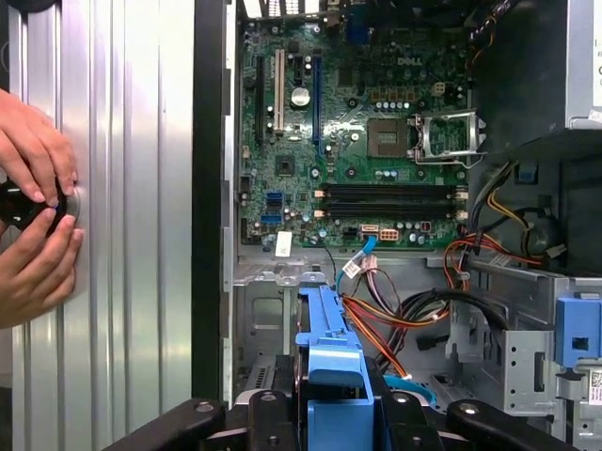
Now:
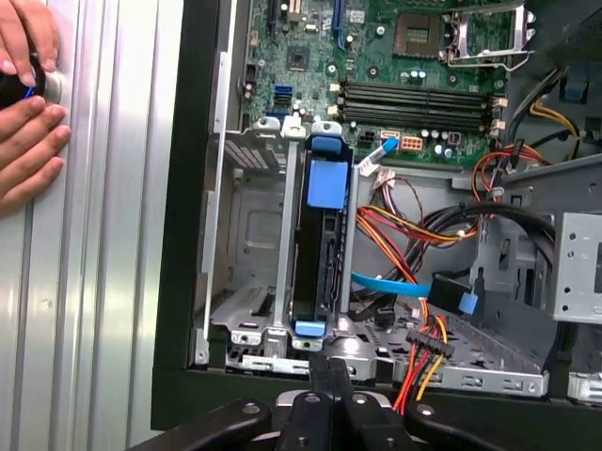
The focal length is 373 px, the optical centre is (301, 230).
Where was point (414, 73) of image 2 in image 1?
[386, 173]
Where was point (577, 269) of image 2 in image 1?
[519, 374]
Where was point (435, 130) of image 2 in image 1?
[409, 221]
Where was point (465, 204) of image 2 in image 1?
[436, 291]
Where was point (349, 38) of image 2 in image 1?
[328, 147]
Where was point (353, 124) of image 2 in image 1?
[337, 222]
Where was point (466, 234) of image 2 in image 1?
[439, 316]
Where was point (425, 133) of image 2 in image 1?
[400, 225]
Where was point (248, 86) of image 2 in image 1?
[244, 196]
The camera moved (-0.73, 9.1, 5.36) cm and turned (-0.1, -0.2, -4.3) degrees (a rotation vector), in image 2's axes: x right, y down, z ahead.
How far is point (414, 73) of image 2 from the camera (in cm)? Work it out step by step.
Same point in image 1: (386, 173)
Lens distortion: small
With the camera's turn undone = (386, 173) rotated by (0.1, 0.2, 4.3) degrees = (391, 179)
Disparity in y = 179 - 73 = 106 px
Pixels from centre = 179 - 230 = -51 px
Depth = (focal length · move down - pixels from centre · move ahead) / disparity = (373 · 9.1 - (-51) · 5.36) / 106 = (3394.3 - (-273.36)) / 106 = 3667.66 / 106 = 34.6 cm
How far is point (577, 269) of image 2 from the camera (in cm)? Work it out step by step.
Same point in image 1: (519, 374)
Lens distortion: small
With the camera's turn undone = (519, 374) rotated by (0.1, 0.2, 4.3) degrees = (509, 390)
Disparity in y = 390 - 269 = 121 px
Pixels from centre = 390 - 230 = 160 px
Depth = (focal length · move down - pixels from centre · move ahead) / disparity = (373 · 9.1 - 160 · 5.36) / 121 = (3394.3 - 857.6) / 121 = 2536.7 / 121 = 21.0 cm
